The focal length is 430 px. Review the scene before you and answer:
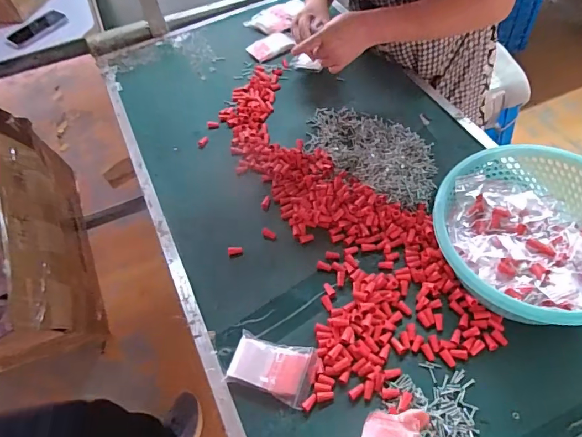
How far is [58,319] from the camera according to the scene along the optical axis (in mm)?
1136

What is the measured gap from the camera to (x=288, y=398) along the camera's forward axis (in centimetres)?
56.0

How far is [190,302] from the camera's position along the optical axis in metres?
0.669

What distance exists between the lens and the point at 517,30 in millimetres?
1979

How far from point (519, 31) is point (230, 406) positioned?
2.155m

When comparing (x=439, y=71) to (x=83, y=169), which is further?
(x=83, y=169)

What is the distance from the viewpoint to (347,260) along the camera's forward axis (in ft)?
2.187

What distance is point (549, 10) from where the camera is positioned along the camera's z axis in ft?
6.920

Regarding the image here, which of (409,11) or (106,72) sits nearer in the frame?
(409,11)

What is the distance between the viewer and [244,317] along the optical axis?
650mm

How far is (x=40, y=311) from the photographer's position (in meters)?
1.100

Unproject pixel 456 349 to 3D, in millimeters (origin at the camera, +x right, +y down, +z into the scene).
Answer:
(219, 173, 562)

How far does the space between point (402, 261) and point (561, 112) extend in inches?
69.48

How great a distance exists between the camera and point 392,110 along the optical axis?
0.851 m

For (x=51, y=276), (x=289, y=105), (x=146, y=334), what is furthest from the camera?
(x=146, y=334)

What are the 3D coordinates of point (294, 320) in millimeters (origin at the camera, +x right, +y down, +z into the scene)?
(6, 145, 625)

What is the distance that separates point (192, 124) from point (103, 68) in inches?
12.71

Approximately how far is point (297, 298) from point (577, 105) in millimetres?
1950

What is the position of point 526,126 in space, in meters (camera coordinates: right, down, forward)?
(0.970, -0.379, 1.727)

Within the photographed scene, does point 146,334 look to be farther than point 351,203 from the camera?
Yes

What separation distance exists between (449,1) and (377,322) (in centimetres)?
54.2

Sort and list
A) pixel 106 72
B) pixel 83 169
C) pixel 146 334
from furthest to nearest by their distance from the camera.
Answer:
pixel 83 169 → pixel 146 334 → pixel 106 72

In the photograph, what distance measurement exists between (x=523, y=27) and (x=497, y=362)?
197.9 centimetres
